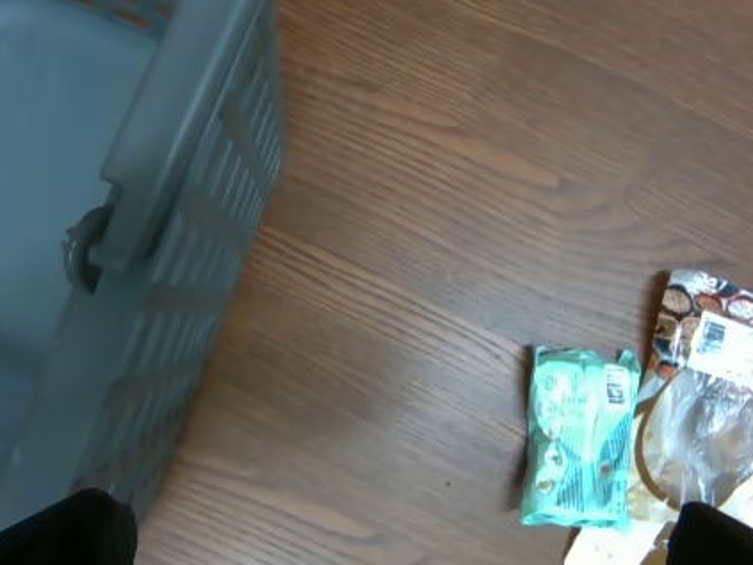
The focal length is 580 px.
What is the projected distance from the fingertips to the grey basket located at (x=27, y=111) along the approach direction?
1) 33.2 cm
2) 49.2 cm
Answer: 1)
Quick one: is the green packet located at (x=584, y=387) leftward of the tool tip?
1) No
2) Yes
Answer: 1)
Along the approach axis, how far is the green packet ahead of the jaws?
1) 12.9 cm
2) 26.0 cm
Answer: 2)
To aim the TCP right at the grey basket, is that up or down in the image?
1) up
2) down
Answer: 1)
In 3D, how far are the fingertips from the barcode label located at (x=732, y=344)?
1) 159.6 cm
2) 36.7 cm
3) 17.6 cm
4) 76.5 cm
Answer: 2)
How far must the arm move sideways so the gripper is aligned with the grey basket?
1) 24.5 cm right
2) 24.5 cm left
Answer: 2)
